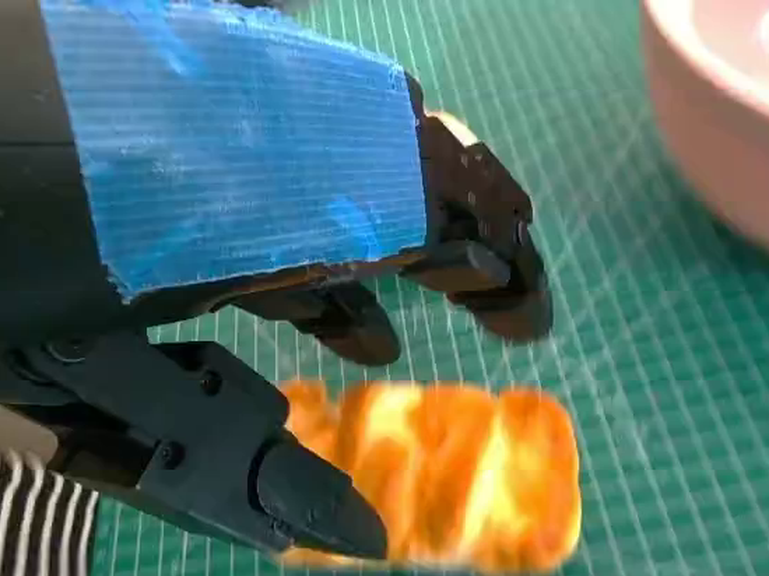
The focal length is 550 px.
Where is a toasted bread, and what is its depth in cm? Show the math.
Position in the image: (449, 483)
Endpoints: (426, 567), (433, 383)
Apparent span = √((433 - 426)² + (567 - 383)²) = 184 px
Real span ≈ 5.5 cm
Depth = focal length · real span / apparent span = 550 · 5.5 / 184 = 16.4 cm
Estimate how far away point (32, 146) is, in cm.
4.8
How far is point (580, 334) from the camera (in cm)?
21.9
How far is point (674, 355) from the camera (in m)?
0.208
